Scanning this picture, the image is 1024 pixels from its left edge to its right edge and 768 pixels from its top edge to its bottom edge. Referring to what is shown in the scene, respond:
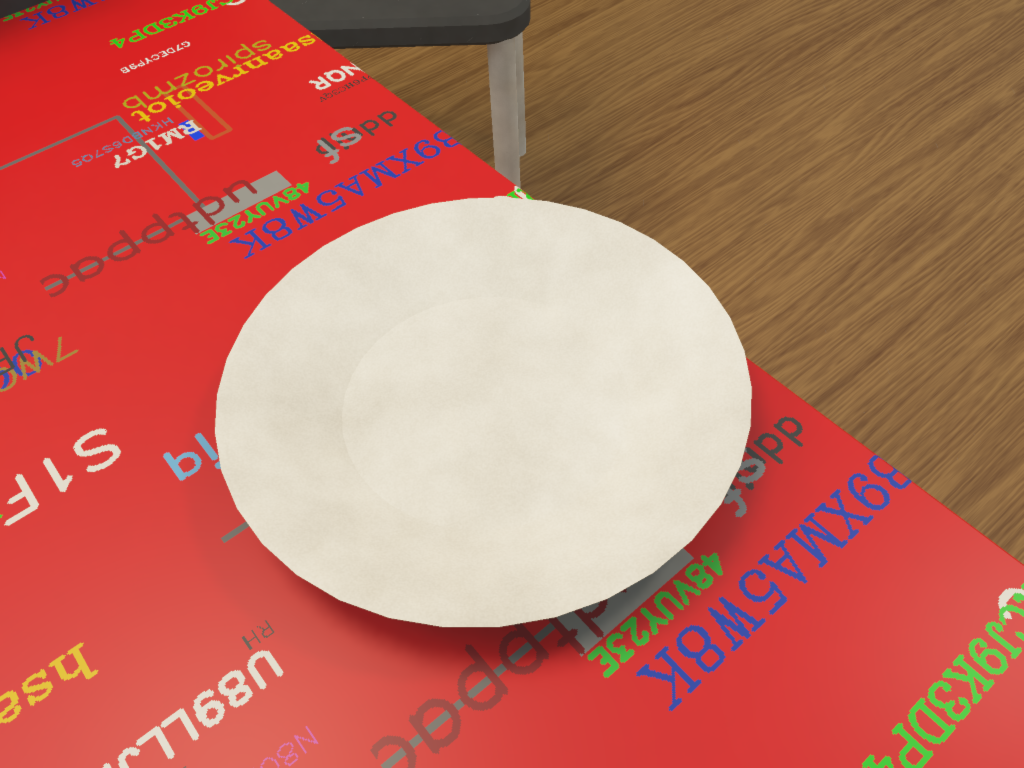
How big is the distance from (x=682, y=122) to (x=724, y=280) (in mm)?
370

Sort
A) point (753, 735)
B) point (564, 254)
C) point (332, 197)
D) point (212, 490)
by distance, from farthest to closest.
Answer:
1. point (332, 197)
2. point (564, 254)
3. point (212, 490)
4. point (753, 735)

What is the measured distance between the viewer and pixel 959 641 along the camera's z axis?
0.252 m

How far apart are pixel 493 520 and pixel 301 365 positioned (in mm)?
92

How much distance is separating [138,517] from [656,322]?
191mm

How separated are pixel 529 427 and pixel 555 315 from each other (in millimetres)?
53

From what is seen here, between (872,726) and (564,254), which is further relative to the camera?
(564,254)

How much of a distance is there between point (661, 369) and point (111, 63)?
0.345m

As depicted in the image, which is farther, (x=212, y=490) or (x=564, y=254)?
(x=564, y=254)

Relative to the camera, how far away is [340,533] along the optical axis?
267 millimetres

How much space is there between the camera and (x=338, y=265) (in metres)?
0.332

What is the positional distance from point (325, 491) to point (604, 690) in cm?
10.7

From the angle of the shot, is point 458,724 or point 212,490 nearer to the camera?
point 458,724

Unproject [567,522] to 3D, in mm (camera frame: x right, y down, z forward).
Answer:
(18, 44, 273)

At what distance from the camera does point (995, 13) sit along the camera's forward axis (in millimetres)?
1622

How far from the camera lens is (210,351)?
1.087ft

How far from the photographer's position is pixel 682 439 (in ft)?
0.929

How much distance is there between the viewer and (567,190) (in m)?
1.362

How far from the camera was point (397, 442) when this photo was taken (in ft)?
0.976

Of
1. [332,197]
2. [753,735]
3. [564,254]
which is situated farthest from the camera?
[332,197]

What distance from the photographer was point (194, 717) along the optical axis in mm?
247

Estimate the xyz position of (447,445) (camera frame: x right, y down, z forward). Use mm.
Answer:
(-22, 21, 296)

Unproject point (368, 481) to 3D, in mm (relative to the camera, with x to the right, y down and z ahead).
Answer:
(-48, 33, 288)
